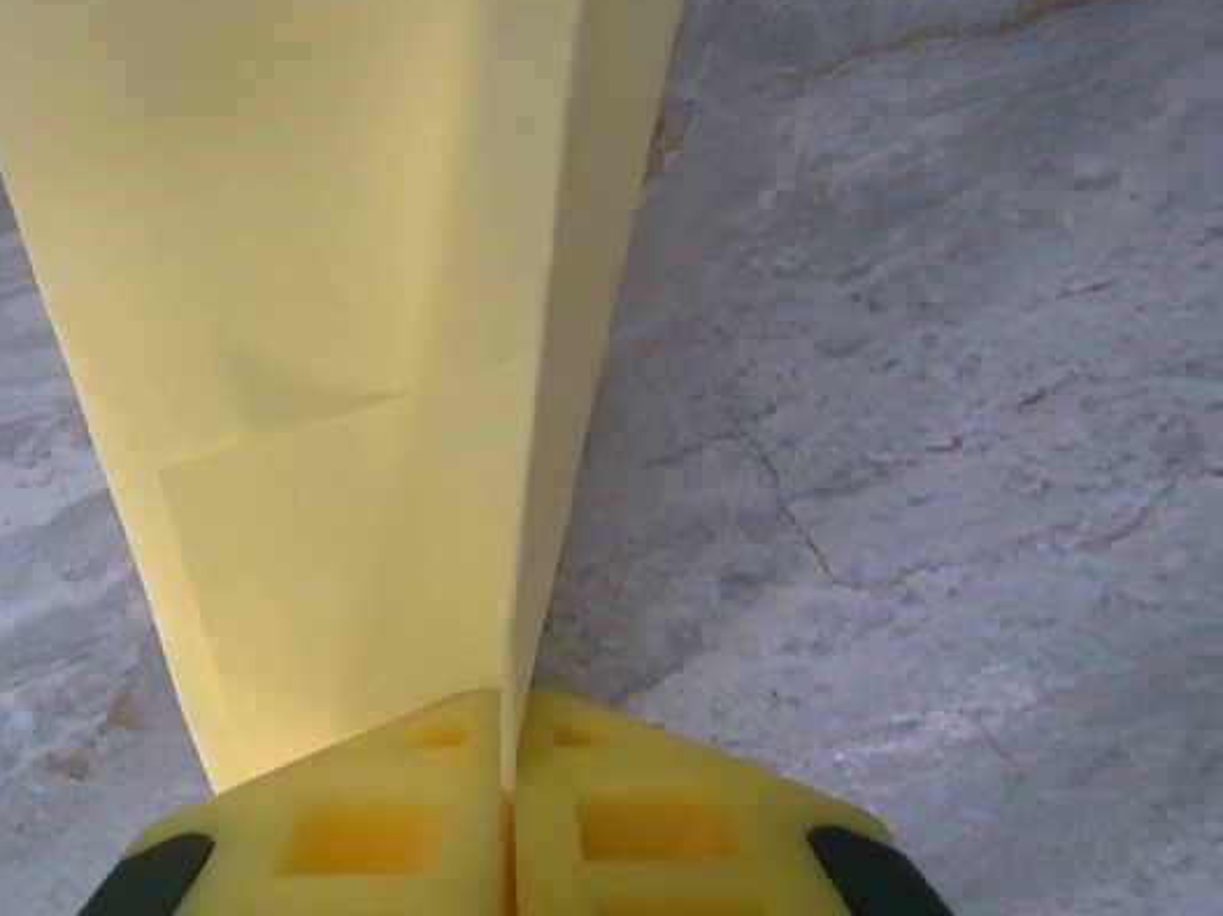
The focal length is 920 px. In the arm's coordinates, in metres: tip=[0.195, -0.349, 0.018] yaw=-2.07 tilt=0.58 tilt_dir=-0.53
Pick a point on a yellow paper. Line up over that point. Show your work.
Yellow paper: at (317, 94)
Spot straight below the gripper: (502, 734)
Offset right in the image ≈ -0.020 m
Offset up in the image ≈ 0.068 m
Image right, in the arm's axes = (cos(yaw), sin(yaw)) = (cos(-2.07), sin(-2.07)) = (-0.479, -0.878)
Image up, in the arm's axes = (-sin(yaw), cos(yaw)) = (0.878, -0.479)
Move = offset right · image right + offset up · image up = -0.020 · (-0.479, -0.878) + 0.068 · (0.878, -0.479) = (0.069, -0.015) m
New position = tip + move = (0.195, -0.349) + (0.069, -0.015) = (0.264, -0.364) m
Distance to move = √(0.069² + (-0.015)²) = 0.071 m
Lined up to begin with (within 0.02 m)? 0.071 ≥ 0.02, so no
